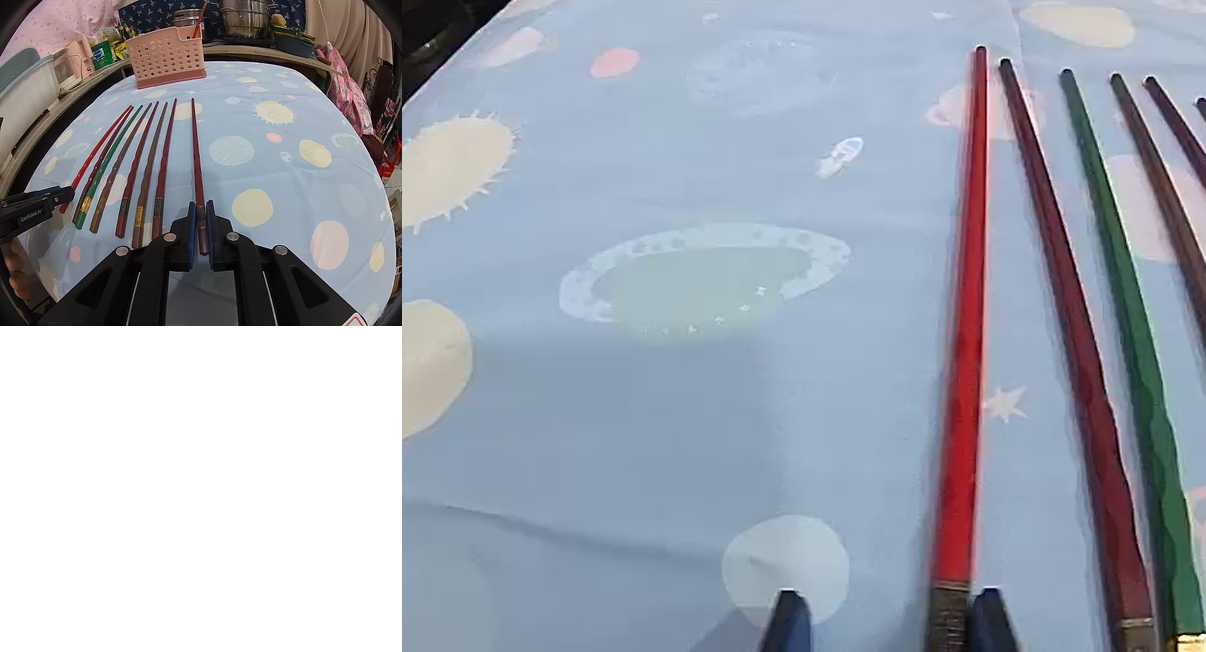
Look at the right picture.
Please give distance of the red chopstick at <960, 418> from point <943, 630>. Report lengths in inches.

1.8in.

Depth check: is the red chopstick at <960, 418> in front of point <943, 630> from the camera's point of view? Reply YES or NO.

NO.

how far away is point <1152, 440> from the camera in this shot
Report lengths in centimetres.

13.9cm.

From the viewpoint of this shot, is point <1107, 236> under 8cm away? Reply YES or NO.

NO.

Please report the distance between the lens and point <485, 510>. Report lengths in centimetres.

14.1cm.

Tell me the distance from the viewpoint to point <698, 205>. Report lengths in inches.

7.8in.

